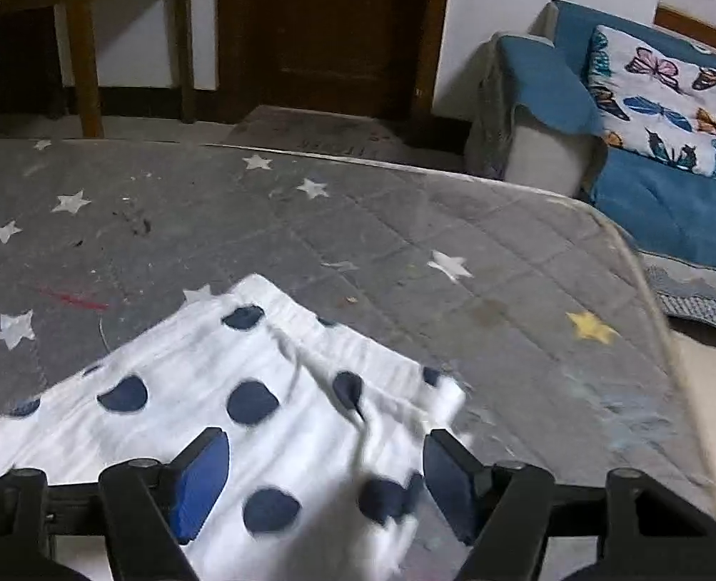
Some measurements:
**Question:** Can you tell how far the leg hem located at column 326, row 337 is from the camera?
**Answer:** 8.8 inches

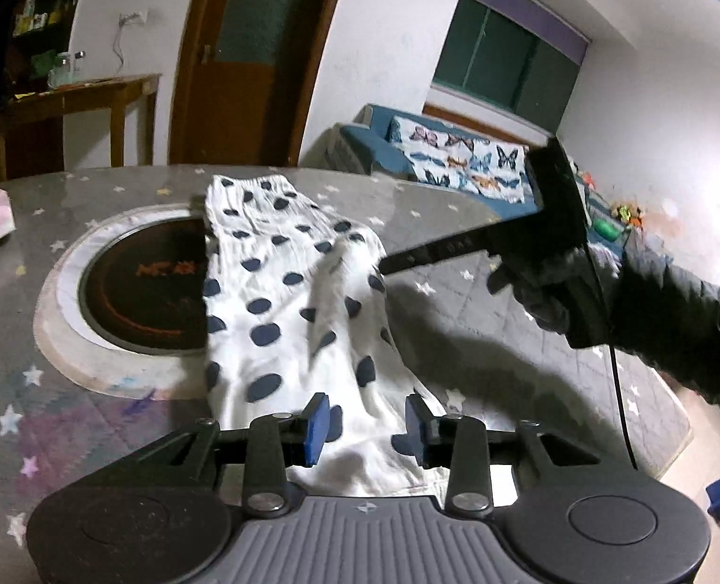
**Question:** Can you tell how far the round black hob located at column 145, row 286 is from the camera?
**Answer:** 11.2 inches

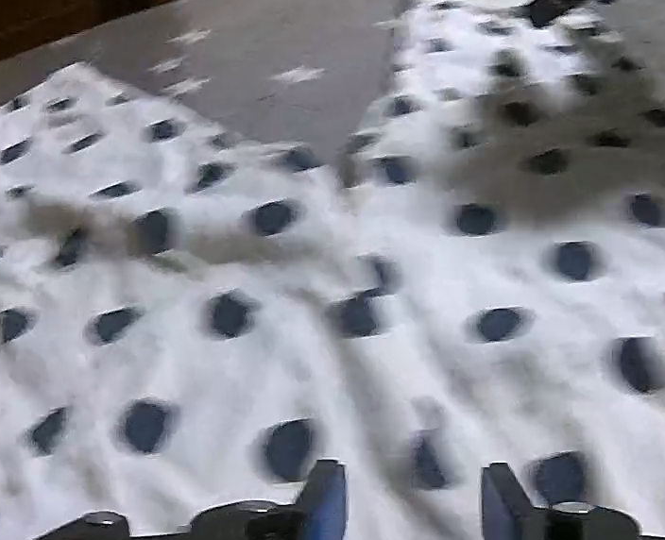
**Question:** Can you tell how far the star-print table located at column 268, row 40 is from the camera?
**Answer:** 18.3 inches

